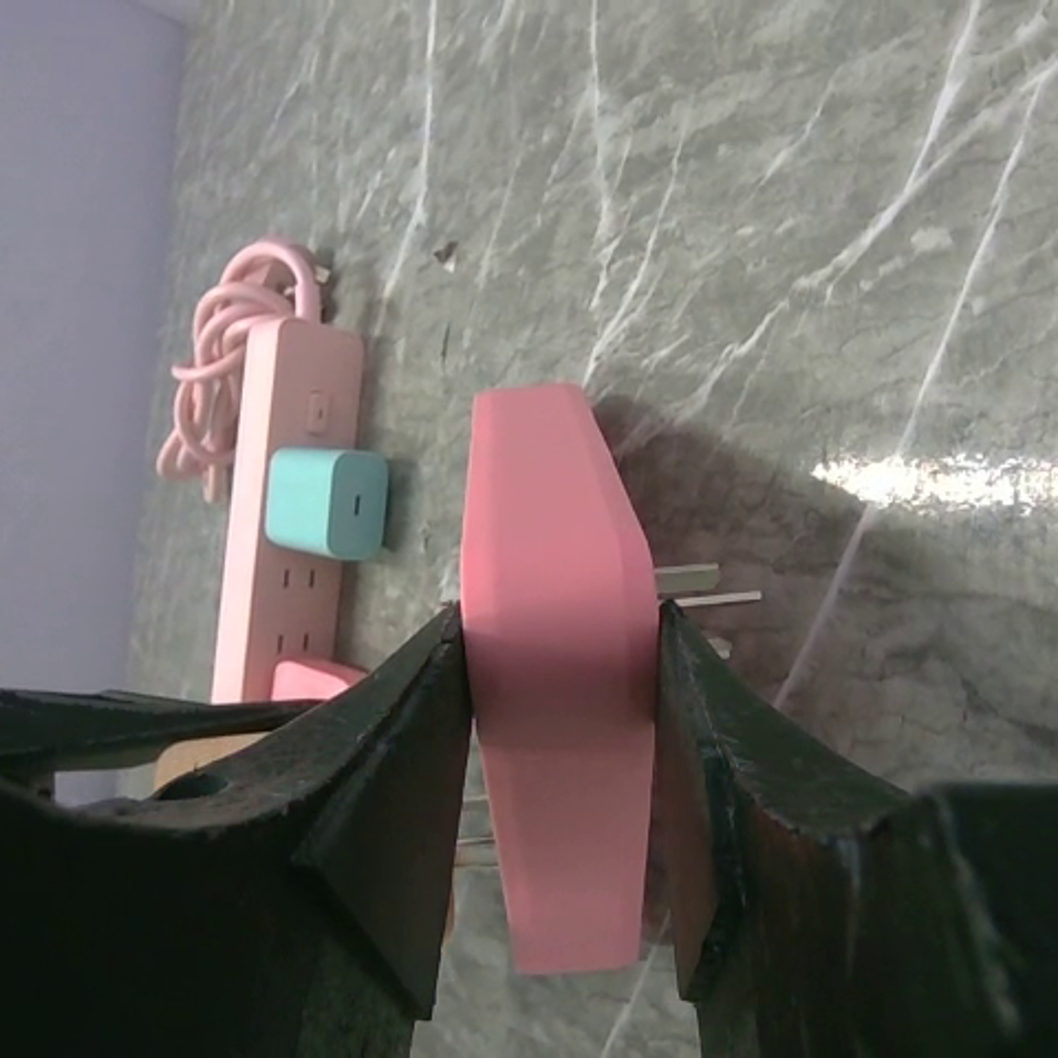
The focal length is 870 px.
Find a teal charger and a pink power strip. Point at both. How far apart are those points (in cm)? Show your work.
Teal charger: at (329, 501), depth ≈ 32.8 cm
Pink power strip: at (258, 463), depth ≈ 35.5 cm
Difference in the image plane ≈ 4.0 cm
Depth difference = 35.5 − 32.8 = 2.7 cm
Total distance = √(difference in the image plane² + depth difference²) = √(4.0² + 2.7²) = 4.8 cm
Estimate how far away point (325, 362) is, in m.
0.370
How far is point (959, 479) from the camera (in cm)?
16.7
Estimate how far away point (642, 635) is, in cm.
13.8
